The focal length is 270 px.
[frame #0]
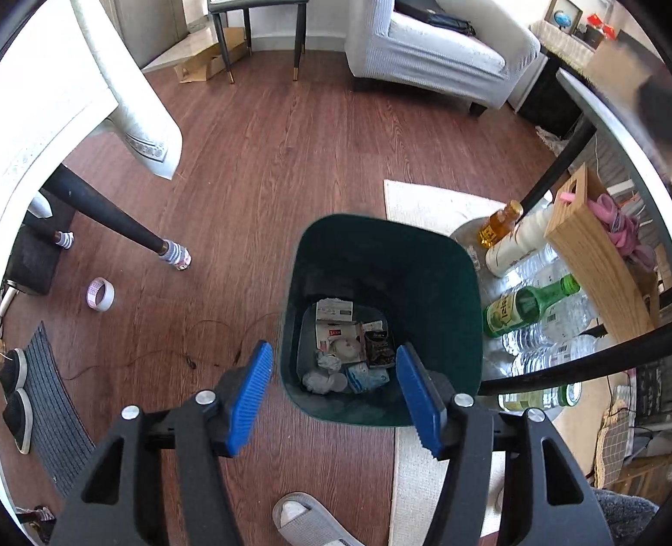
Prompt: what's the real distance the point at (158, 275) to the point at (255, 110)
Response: My estimate is 67.5 cm.

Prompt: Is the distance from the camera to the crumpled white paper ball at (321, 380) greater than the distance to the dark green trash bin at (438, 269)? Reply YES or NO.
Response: YES

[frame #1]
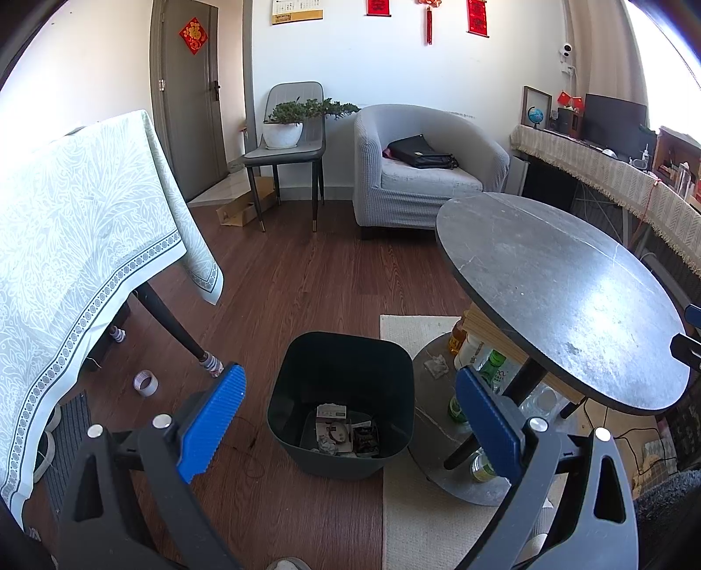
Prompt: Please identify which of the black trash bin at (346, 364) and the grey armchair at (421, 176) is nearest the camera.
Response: That would be the black trash bin.

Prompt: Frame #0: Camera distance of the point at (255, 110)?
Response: The point at (255, 110) sits about 81.2 cm away.

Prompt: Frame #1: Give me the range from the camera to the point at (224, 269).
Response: Its depth is about 114.9 cm.

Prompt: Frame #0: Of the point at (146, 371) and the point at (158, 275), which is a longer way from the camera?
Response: The more distant is the point at (158, 275).

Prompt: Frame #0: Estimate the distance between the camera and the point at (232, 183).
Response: I'd say 66.4 cm.

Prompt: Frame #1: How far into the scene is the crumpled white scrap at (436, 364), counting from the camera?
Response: Estimated at 60.9 cm.

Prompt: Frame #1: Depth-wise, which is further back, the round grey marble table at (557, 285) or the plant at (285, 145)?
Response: I think the plant.

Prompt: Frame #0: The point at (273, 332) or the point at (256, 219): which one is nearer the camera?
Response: It looks like the point at (273, 332) is nearer.

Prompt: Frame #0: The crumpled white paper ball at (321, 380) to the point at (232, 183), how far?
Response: ~55.1 cm

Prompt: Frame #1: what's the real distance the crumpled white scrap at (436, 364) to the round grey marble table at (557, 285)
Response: Roughly 42.2 cm.

